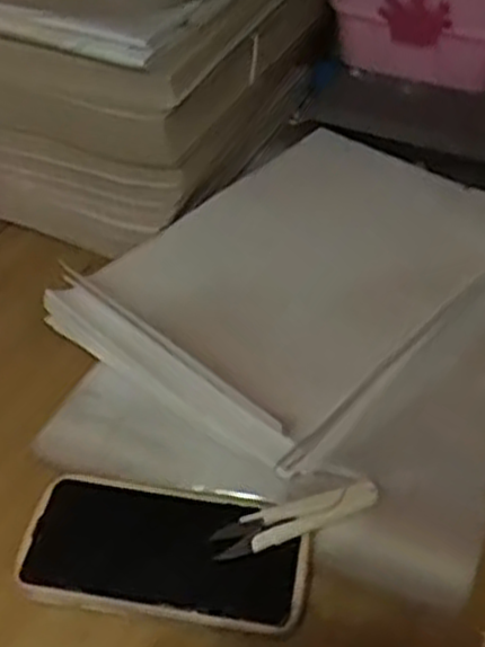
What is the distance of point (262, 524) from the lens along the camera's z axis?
20.09 inches

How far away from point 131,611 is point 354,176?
1.431 feet

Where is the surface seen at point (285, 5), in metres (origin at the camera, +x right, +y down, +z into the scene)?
(0.044, -0.322, 0.849)

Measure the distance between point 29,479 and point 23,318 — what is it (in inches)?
5.64

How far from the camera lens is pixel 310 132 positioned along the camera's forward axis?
2.709 feet

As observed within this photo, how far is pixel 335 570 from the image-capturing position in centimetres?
50.4

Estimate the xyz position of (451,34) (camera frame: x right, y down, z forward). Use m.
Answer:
(0.191, -0.263, 0.768)

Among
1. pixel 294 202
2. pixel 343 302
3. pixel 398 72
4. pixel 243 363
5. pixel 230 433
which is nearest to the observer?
pixel 230 433

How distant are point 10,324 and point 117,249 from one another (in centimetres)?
12.4

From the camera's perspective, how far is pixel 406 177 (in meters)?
0.761

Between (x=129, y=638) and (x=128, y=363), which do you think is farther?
(x=128, y=363)

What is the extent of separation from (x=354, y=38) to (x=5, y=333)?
17.56 inches

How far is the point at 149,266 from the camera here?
664 mm

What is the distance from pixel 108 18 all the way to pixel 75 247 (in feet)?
0.649

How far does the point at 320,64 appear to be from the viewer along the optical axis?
0.867 m

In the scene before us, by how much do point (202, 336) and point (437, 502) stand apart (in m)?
0.201

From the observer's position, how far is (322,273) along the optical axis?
68.9cm

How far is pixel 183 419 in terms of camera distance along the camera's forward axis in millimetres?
560

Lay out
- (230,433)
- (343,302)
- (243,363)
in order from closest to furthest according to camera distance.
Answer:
(230,433) → (243,363) → (343,302)

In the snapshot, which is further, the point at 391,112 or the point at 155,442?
the point at 391,112

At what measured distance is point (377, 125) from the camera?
770mm

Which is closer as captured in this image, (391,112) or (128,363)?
(128,363)

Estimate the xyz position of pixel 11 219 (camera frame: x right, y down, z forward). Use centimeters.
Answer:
(-20.3, -9.2, 75.1)
